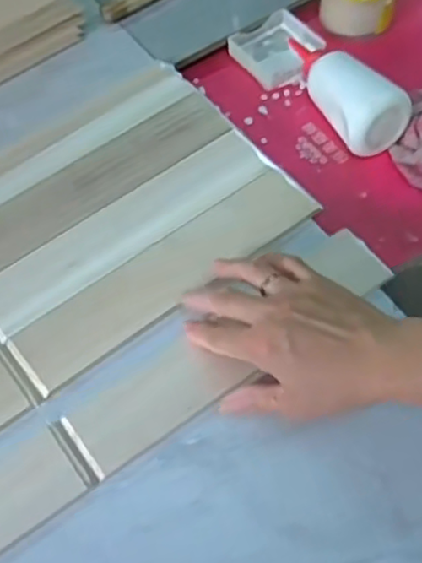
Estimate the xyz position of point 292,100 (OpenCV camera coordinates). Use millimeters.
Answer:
(81, -179, 659)

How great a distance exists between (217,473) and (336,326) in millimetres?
134

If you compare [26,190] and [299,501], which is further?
[26,190]

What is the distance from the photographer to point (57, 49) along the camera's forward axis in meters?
0.661

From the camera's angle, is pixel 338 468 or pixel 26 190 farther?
pixel 26 190

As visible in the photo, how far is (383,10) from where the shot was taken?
660 millimetres

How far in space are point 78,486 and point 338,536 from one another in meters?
0.179

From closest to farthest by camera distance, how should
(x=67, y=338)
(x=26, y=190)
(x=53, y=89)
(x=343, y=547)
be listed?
1. (x=343, y=547)
2. (x=67, y=338)
3. (x=26, y=190)
4. (x=53, y=89)

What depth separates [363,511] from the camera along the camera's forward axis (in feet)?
1.422

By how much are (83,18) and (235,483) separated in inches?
19.12

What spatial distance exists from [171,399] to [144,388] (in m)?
0.022

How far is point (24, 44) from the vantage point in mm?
643

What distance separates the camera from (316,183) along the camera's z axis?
0.597 metres

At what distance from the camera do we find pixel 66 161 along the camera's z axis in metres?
0.585

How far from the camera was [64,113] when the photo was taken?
0.630 meters

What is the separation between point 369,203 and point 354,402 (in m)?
0.236

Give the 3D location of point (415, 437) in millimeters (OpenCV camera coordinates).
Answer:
(146, 111, 456)

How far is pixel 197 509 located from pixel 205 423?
2.38 inches

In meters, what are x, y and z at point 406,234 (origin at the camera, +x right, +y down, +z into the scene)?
(0.169, -0.041, 0.564)

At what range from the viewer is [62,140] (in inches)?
23.66

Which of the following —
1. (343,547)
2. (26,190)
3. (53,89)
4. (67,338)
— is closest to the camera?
(343,547)

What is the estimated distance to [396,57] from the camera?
0.676 m

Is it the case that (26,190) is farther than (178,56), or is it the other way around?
(178,56)
